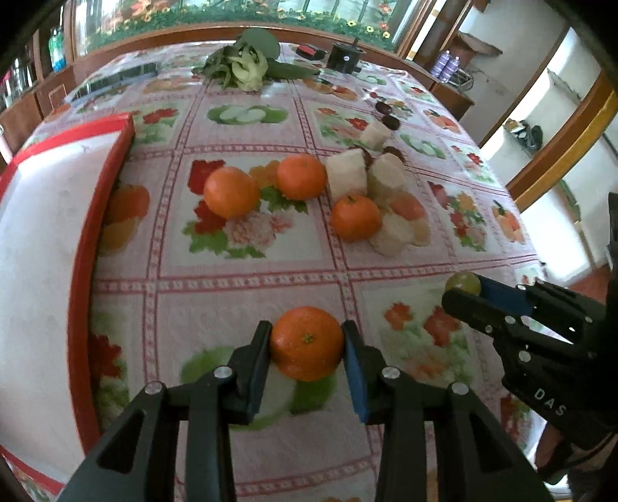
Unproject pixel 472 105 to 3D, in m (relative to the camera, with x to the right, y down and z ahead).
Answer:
(1.114, -1.073, 1.012)

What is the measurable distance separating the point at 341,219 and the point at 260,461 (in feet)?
0.50

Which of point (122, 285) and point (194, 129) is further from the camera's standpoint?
point (194, 129)

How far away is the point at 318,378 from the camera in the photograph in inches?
3.99

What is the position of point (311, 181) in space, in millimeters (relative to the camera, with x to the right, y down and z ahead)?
(3, -57, 153)

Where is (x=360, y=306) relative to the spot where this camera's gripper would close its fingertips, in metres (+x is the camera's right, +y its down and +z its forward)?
(0.035, -0.009, 0.018)

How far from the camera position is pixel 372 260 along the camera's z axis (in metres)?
0.17

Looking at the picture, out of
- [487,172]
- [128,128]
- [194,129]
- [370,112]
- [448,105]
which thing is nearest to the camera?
[128,128]

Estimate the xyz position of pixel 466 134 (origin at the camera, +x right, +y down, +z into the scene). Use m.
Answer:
(0.335, -0.274, 0.354)

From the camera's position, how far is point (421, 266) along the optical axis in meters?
0.18

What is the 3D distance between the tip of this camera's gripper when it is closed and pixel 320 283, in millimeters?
31

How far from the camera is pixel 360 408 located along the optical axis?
7.0 centimetres

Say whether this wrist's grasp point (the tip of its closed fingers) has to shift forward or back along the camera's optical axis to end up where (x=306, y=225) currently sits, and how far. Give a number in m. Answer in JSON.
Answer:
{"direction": "forward", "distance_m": 0.034}

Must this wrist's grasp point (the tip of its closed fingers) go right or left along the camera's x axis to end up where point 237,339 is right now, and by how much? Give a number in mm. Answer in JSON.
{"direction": "left", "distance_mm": 37}

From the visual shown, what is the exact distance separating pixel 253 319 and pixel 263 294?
16 mm

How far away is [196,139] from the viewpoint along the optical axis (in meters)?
0.18

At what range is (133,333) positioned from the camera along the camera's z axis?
0.343 ft

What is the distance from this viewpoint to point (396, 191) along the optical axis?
6.68 inches

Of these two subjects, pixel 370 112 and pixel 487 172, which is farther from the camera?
pixel 487 172

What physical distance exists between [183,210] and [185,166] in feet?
0.15

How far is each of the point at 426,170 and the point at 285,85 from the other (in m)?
0.22

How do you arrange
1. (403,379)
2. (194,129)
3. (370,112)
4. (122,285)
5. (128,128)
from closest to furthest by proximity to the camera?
(403,379)
(122,285)
(128,128)
(194,129)
(370,112)

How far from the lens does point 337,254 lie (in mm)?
160

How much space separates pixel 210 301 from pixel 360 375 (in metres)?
0.09

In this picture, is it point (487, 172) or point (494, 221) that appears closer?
point (494, 221)

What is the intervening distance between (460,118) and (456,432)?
1.83 m

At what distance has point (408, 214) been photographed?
199 mm
